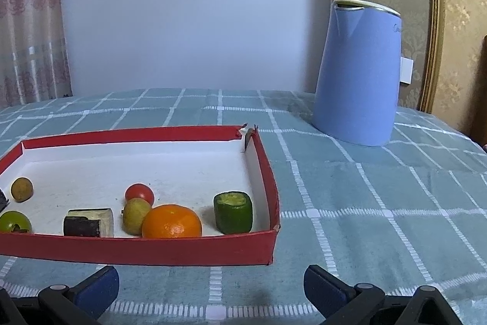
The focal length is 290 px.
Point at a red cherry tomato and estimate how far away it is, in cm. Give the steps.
Pixel: (138, 190)
Opposite edges: (126, 190), (154, 196)
Size in pixels = √((154 − 126)² + (196 − 190)²) = 29 px
Real size ≈ 2.6 cm
Distance from the camera = focal length × real size / size in pixels = 290 × 2.6 / 29 = 26.0 cm
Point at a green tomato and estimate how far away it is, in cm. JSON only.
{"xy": [12, 220], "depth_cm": 20.2}
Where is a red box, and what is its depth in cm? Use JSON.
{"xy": [188, 166], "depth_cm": 32.6}
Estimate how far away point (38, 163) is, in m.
0.34
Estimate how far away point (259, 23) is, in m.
0.90
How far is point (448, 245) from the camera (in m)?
0.21
